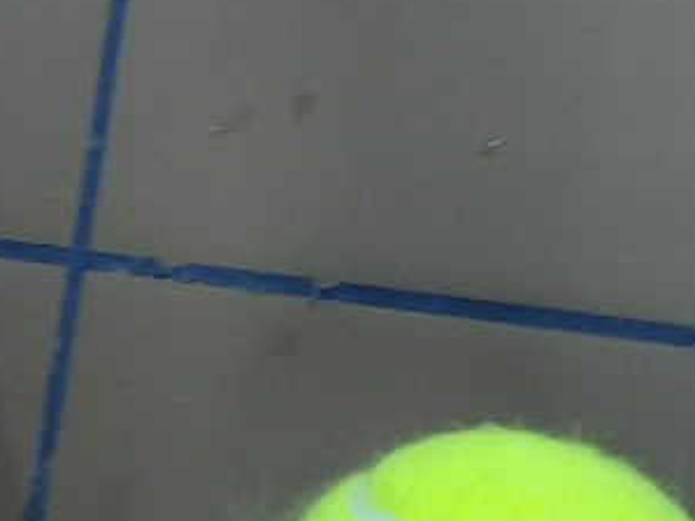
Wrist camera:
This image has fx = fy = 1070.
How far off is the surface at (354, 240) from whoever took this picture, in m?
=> Approximately 0.52 metres.
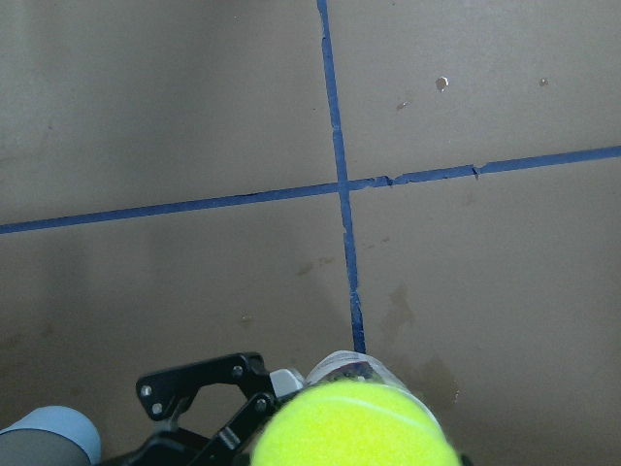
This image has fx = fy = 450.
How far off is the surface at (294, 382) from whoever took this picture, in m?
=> Approximately 0.23 metres.
